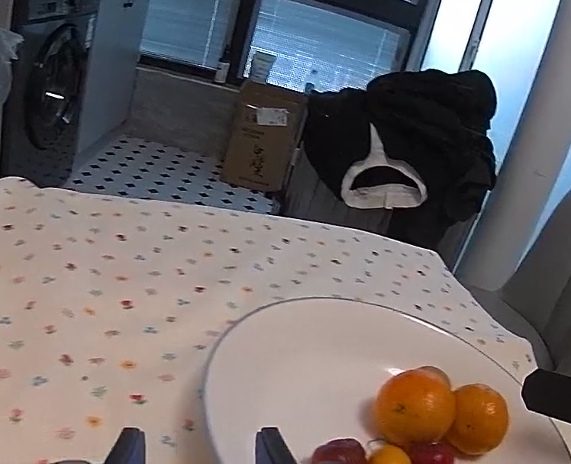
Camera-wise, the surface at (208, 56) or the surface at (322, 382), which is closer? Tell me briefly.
The surface at (322, 382), it seems.

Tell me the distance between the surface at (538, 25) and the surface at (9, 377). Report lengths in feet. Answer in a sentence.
That's roughly 4.7 feet.

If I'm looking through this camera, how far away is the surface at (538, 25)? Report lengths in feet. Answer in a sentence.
It's 4.2 feet away.

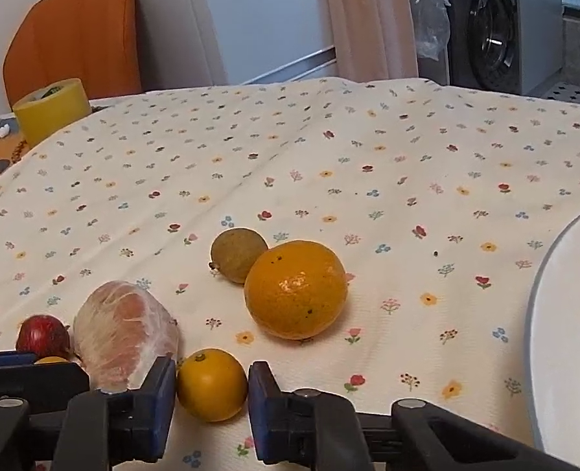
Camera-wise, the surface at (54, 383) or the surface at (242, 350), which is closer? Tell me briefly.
The surface at (54, 383), it seems.

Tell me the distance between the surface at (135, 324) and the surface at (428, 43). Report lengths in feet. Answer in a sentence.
That's roughly 4.5 feet.

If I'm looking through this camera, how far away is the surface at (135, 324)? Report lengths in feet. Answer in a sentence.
It's 0.6 feet away.

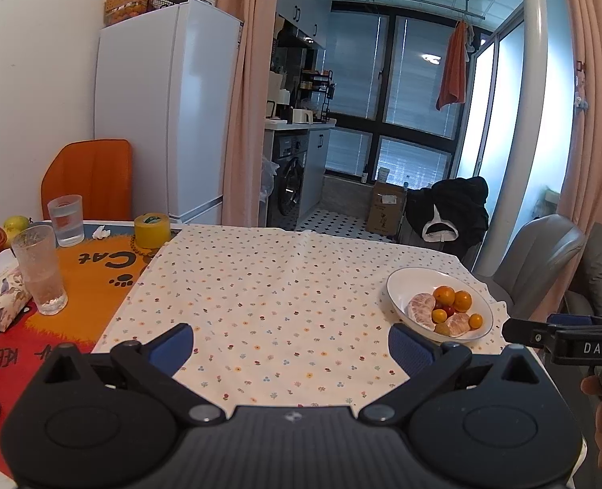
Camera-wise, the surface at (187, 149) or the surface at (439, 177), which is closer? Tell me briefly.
The surface at (187, 149), it seems.

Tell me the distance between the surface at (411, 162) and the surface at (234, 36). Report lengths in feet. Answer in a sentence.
That's roughly 7.3 feet.

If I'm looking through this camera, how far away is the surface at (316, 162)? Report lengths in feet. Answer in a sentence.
It's 8.7 feet away.

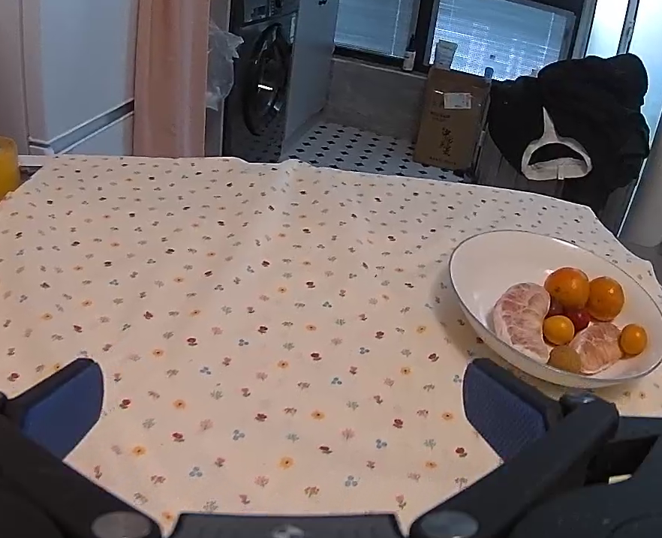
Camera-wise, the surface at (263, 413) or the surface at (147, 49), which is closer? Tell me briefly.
The surface at (263, 413), it seems.

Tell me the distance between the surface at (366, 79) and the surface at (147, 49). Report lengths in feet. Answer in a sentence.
That's roughly 6.0 feet.

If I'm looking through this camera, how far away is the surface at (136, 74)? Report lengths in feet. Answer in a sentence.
It's 4.0 feet away.

